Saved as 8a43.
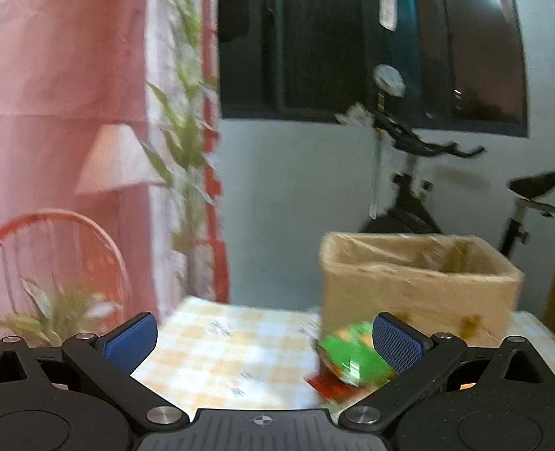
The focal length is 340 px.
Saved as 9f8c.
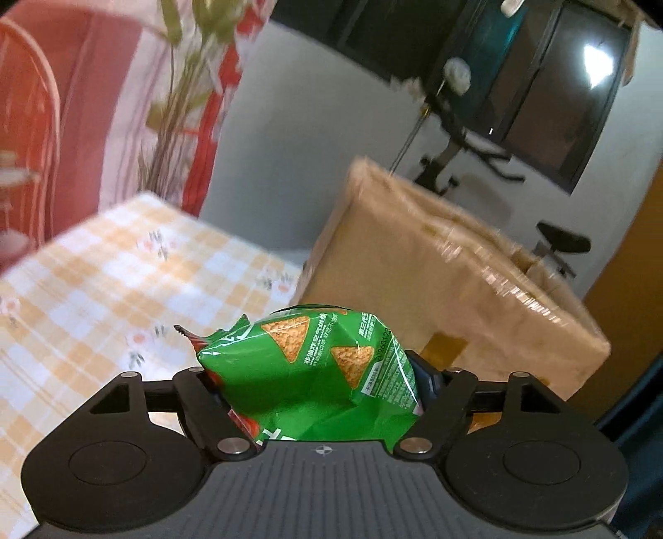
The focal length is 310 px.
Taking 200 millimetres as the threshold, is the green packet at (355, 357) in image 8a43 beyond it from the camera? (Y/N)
Y
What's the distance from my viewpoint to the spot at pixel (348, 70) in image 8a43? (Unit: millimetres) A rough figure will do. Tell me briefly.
About 1882 millimetres.
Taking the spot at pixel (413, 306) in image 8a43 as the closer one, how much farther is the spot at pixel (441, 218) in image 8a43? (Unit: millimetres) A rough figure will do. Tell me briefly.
1229 millimetres, approximately.
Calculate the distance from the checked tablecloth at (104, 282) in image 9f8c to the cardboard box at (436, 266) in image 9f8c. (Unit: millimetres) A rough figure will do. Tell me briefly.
Roughly 352 millimetres.
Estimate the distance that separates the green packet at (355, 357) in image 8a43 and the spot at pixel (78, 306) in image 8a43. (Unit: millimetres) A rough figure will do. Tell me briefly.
Best guess: 446 millimetres.
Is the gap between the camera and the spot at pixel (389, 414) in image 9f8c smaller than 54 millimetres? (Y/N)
N
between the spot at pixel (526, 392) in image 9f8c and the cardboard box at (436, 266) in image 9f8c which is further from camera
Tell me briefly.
Looks like the cardboard box at (436, 266) in image 9f8c.
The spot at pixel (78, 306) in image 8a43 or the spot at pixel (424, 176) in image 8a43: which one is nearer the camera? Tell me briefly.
The spot at pixel (78, 306) in image 8a43 is in front.
